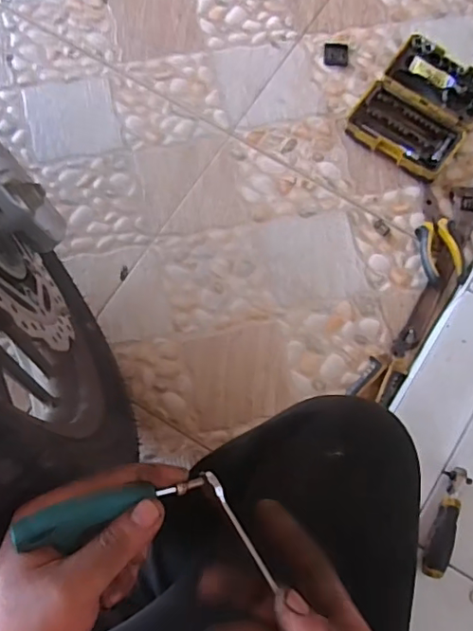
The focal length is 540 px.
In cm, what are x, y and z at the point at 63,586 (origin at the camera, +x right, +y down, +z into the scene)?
(-8.4, 13.1, 24.0)

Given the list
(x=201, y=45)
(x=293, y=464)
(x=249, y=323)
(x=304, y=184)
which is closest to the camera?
(x=293, y=464)

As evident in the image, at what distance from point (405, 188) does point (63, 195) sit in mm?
486

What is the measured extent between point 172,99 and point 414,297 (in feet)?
1.508

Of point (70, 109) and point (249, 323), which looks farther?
point (70, 109)

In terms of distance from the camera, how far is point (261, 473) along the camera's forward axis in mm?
429

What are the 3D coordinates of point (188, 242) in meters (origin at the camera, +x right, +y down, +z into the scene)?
(-0.068, -0.095, 0.782)

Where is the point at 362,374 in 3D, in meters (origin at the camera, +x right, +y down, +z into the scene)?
(0.163, 0.081, 0.702)

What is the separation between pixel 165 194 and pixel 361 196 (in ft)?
0.922

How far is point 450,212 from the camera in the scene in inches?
31.82

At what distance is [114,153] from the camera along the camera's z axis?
837 mm

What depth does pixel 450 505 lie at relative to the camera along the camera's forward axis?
0.571 m

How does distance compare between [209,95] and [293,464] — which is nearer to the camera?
[293,464]

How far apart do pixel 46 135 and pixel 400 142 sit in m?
0.508

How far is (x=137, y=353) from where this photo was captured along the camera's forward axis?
717mm

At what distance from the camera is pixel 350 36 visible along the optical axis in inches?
36.18

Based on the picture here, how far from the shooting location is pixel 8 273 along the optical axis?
44.3cm

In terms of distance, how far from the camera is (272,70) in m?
0.894

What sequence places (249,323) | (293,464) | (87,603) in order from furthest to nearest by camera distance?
(249,323), (293,464), (87,603)

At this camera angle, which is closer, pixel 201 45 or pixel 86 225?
pixel 86 225

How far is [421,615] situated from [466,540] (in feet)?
0.322

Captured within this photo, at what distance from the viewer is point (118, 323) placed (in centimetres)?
73.0

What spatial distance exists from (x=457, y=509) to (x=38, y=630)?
477mm
